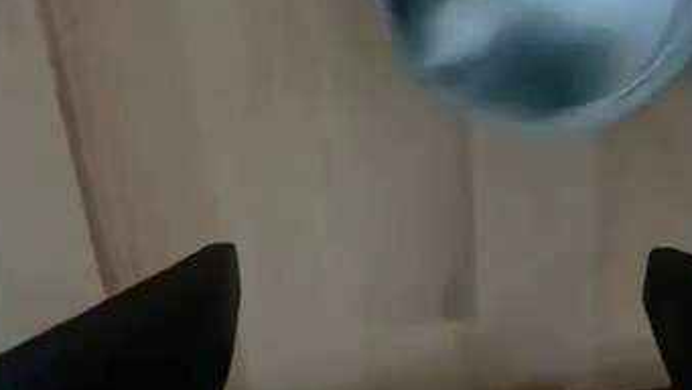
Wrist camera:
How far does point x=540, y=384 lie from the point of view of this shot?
Approx. 25.0 centimetres.
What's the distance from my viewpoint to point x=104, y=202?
Approx. 22.3 centimetres.
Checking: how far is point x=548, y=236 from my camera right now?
Approx. 22.9 centimetres.
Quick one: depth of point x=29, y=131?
Approx. 21.5 centimetres.
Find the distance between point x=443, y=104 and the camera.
Approx. 21.2 centimetres.
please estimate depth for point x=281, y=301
Approx. 23.6 centimetres.
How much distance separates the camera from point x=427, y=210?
Approx. 22.5 centimetres.
